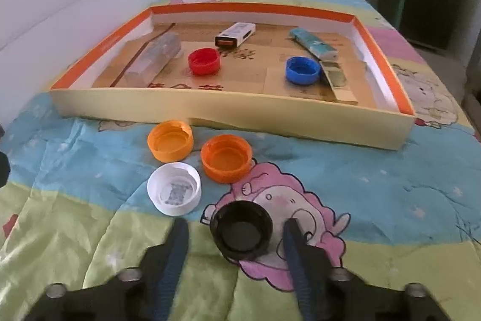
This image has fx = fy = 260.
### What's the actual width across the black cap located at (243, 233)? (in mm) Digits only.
30

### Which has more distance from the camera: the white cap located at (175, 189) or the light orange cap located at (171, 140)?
light orange cap

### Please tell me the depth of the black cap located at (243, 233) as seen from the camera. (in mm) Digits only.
125

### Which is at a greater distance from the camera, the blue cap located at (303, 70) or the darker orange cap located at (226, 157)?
blue cap

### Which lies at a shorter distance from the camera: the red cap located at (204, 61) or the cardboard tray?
cardboard tray

